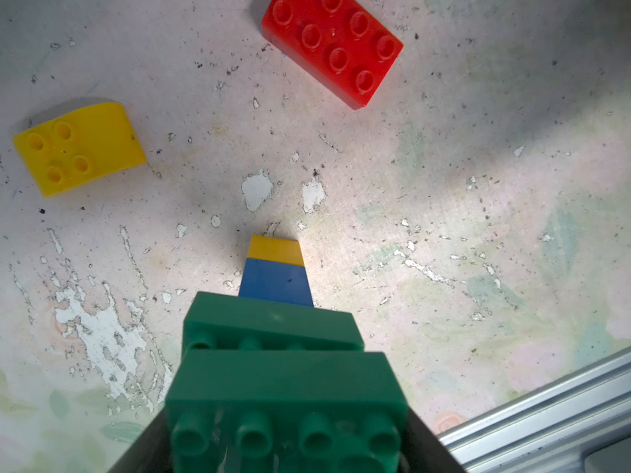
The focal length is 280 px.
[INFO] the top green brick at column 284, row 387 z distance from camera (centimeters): 6.6
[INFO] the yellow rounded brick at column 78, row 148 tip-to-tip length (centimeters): 5.8
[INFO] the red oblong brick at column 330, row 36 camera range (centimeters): 13.7
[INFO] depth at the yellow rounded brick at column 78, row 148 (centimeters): 14.9
